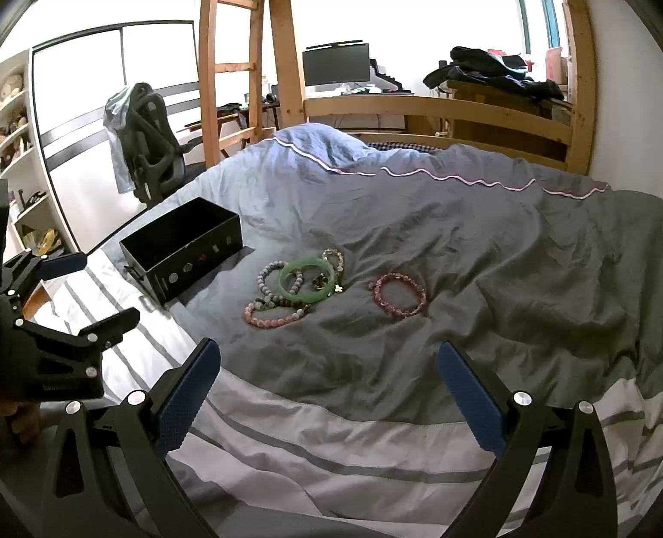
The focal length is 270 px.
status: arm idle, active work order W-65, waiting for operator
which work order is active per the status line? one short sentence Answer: The active work order is W-65.
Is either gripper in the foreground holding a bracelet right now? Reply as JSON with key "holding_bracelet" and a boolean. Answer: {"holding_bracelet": false}
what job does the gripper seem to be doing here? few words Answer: Sorting bracelets, likely into the box
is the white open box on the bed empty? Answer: The box is black, but it looks empty.
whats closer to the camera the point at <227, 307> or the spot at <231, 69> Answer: The point at <227, 307>
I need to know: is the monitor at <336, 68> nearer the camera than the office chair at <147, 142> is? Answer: No
